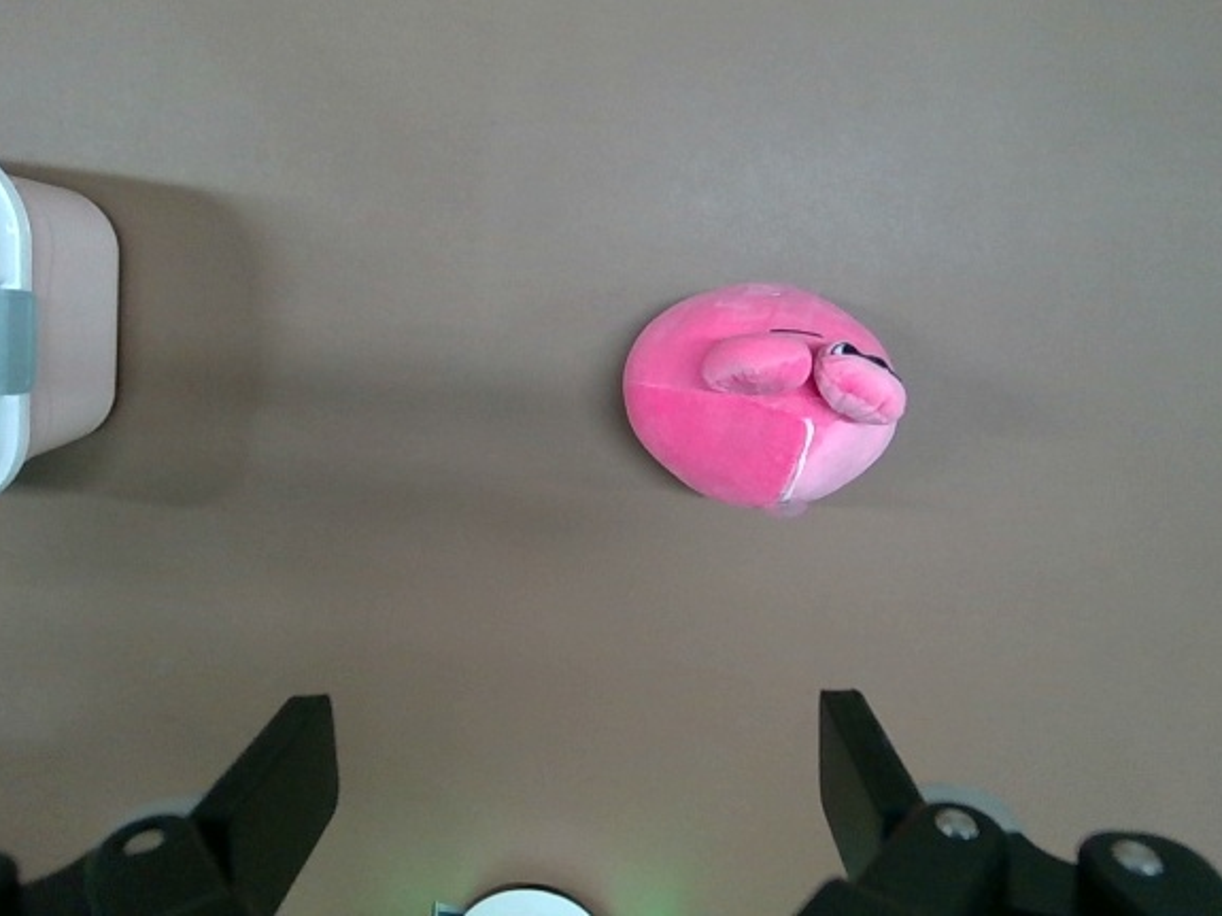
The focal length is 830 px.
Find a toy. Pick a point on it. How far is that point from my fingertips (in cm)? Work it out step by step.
Where the fingertips would meet: at (577, 708), depth ≈ 16.4 cm
Toy: at (761, 394), depth ≈ 47.3 cm
Forward = object depth − fingertip depth = 47.3 − 16.4 = 30.9 cm
Right of the fingertips ≈ 8.5 cm
Down from the fingertips ≈ -6.8 cm
Total distance = √(forward² + right² + down²) = √(30.9² + 8.5² + (-6.8)²) = 32.8 cm
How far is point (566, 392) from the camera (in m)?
0.65
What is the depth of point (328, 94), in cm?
61.5
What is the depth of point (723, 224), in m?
0.62
